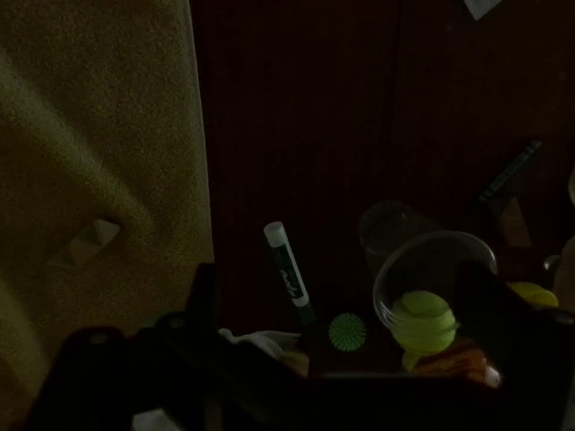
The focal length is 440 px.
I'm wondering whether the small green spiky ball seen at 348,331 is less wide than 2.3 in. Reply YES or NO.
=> YES
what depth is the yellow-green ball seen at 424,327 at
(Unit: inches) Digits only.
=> 16.7
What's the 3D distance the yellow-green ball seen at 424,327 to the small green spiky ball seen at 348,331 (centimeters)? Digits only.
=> 7.6
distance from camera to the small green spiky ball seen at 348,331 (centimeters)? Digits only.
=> 45.8
